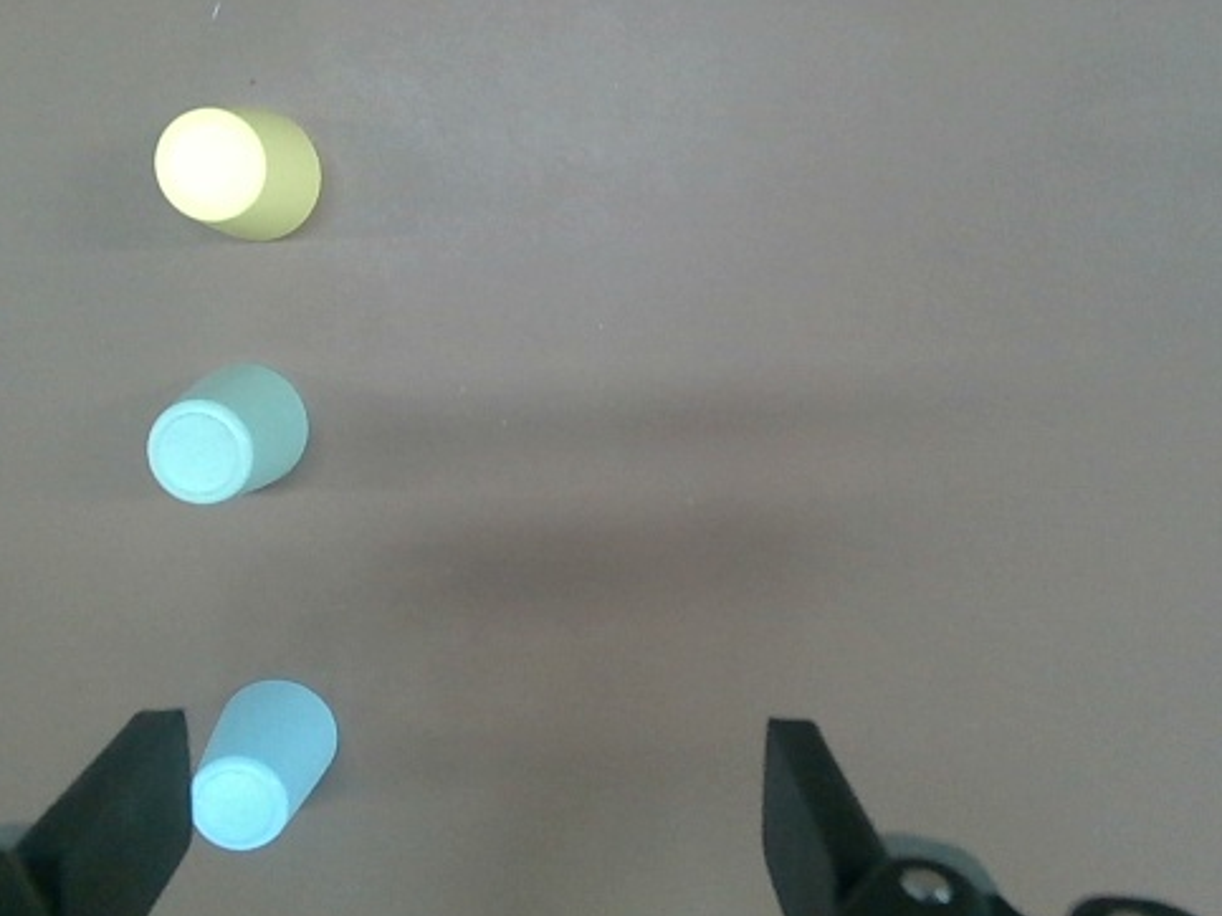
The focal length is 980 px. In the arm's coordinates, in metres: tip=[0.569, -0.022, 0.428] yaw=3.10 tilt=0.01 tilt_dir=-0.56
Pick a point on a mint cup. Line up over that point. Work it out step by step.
Mint cup: pixel (226, 439)
Going straight down, the gripper lands at: (531, 403)
Offset right in the image ≈ -0.158 m
Offset up in the image ≈ -0.007 m
Image right, in the arm's axes = (cos(yaw), sin(yaw)) = (cos(3.10), sin(3.10)) = (-0.999, 0.042)
Image up, in the arm's axes = (-sin(yaw), cos(yaw)) = (-0.042, -0.999)
Move = offset right · image right + offset up · image up = -0.158 · (-0.999, 0.042) + (-0.007) · (-0.042, -0.999) = (0.158, 0.000) m
Target = tip + move = (0.569, -0.022) + (0.158, 0.000) = (0.727, -0.022) m
Length of the move = √(0.158² + 0.000²) = 0.158 m
Lined up before moving (within 0.02 m)? 0.158 ≥ 0.02, so no
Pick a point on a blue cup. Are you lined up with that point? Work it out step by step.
Blue cup: pixel (261, 765)
Going straight down, the gripper lands at: (531, 403)
Offset right in the image ≈ -0.146 m
Offset up in the image ≈ -0.183 m
Image right, in the arm's axes = (cos(yaw), sin(yaw)) = (cos(3.10), sin(3.10)) = (-0.999, 0.042)
Image up, in the arm's axes = (-sin(yaw), cos(yaw)) = (-0.042, -0.999)
Move = offset right · image right + offset up · image up = -0.146 · (-0.999, 0.042) + (-0.183) · (-0.042, -0.999) = (0.154, 0.177) m
Target = tip + move = (0.569, -0.022) + (0.154, 0.177) = (0.723, 0.155) m
Length of the move = √(0.154² + 0.177²) = 0.235 m
Lined up (within 0.02 m)? 0.235 ≥ 0.02, so no
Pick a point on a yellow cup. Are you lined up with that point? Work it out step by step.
Yellow cup: pixel (236, 173)
Going straight down, the gripper lands at: (531, 403)
Offset right in the image ≈ -0.146 m
Offset up in the image ≈ 0.130 m
Image right, in the arm's axes = (cos(yaw), sin(yaw)) = (cos(3.10), sin(3.10)) = (-0.999, 0.042)
Image up, in the arm's axes = (-sin(yaw), cos(yaw)) = (-0.042, -0.999)
Move = offset right · image right + offset up · image up = -0.146 · (-0.999, 0.042) + 0.130 · (-0.042, -0.999) = (0.140, -0.136) m
Target = tip + move = (0.569, -0.022) + (0.140, -0.136) = (0.709, -0.158) m
Length of the move = √(0.140² + (-0.136)²) = 0.195 m
Lined up (within 0.02 m)? 0.195 ≥ 0.02, so no
